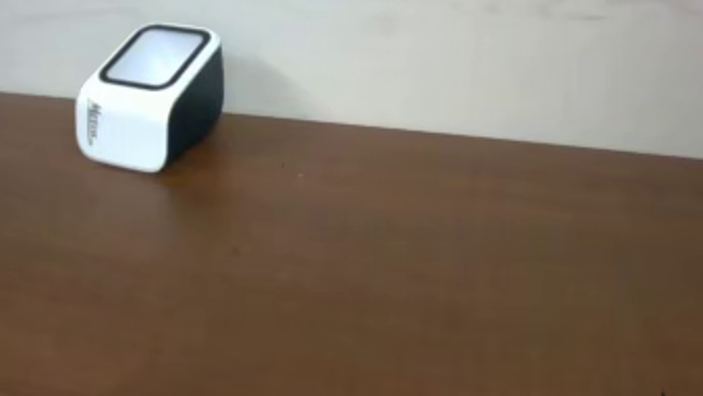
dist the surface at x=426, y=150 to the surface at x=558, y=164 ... 11 cm
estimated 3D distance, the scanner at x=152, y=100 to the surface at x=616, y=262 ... 36 cm
